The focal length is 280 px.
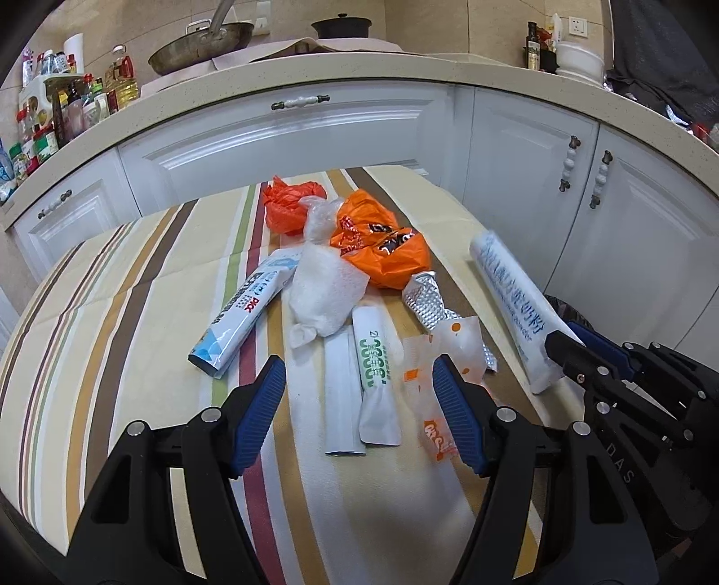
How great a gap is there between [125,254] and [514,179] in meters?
0.775

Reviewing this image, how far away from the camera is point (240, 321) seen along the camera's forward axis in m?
0.169

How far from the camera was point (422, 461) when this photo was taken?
0.121 metres

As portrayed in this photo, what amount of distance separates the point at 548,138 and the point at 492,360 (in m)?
0.529

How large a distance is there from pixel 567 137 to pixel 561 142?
0.022m

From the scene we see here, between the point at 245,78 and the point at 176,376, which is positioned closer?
the point at 176,376

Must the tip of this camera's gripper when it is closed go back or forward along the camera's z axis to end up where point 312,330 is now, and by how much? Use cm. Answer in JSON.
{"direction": "forward", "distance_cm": 3.9}

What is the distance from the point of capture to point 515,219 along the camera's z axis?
0.588m

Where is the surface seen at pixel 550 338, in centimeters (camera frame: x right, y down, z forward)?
(11.0, 2.7, 13.2)

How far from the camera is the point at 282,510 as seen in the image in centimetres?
10.3

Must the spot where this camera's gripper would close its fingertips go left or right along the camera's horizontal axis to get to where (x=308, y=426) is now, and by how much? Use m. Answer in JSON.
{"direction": "left", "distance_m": 0.028}

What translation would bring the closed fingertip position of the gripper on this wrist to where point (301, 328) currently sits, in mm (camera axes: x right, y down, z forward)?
(-36, -11, 38)

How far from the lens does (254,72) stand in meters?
0.366

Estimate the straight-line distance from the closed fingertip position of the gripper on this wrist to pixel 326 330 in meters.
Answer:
0.047

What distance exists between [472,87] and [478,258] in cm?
60.1

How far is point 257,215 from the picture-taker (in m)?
0.325

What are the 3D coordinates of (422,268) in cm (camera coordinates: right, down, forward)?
(4.3, -1.5, 19.0)

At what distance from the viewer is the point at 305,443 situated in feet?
0.428

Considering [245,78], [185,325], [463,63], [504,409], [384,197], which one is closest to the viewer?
[504,409]

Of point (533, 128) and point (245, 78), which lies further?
point (533, 128)

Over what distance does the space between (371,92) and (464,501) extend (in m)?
0.673

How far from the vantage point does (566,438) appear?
6.0cm

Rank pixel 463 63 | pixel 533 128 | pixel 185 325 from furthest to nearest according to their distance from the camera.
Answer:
pixel 463 63 → pixel 533 128 → pixel 185 325

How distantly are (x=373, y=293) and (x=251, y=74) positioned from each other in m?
0.479

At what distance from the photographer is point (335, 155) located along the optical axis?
0.574 m

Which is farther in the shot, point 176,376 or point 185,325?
point 185,325

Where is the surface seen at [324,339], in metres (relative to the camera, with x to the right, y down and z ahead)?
(-0.023, 0.032, 0.179)
